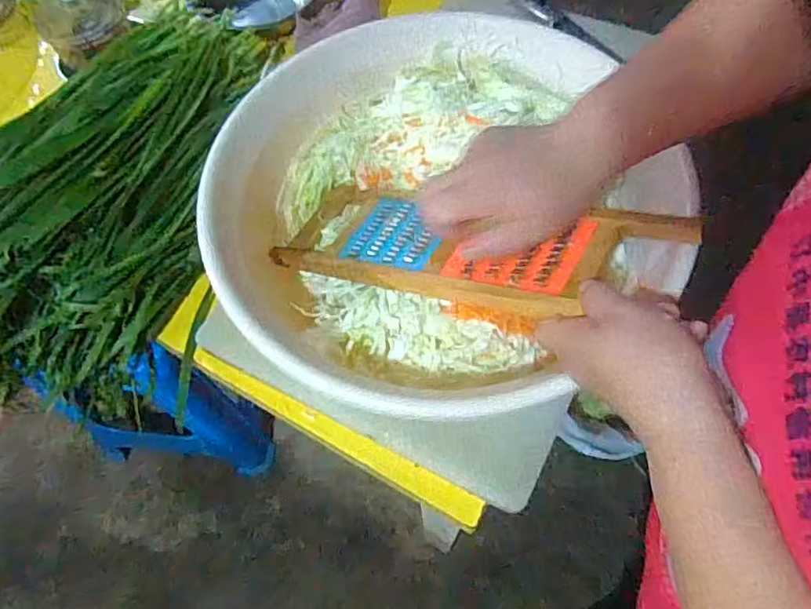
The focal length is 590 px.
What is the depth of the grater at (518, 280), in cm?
46.4
